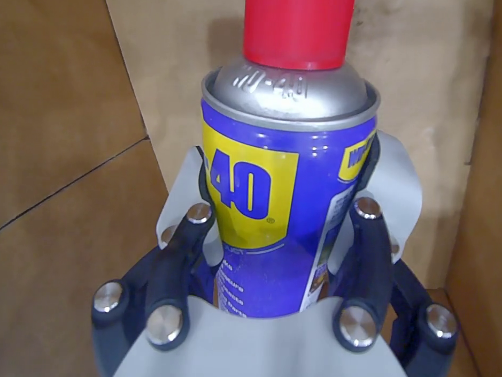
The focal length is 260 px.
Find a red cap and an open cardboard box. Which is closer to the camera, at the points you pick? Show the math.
Red cap: at (299, 16), depth ≈ 6.8 cm
Open cardboard box: at (19, 64), depth ≈ 11.0 cm
Compare the depths: 6.8 < 11.0
Closer to the camera: red cap
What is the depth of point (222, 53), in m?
0.156
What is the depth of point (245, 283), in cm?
11.2
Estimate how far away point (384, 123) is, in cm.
15.4
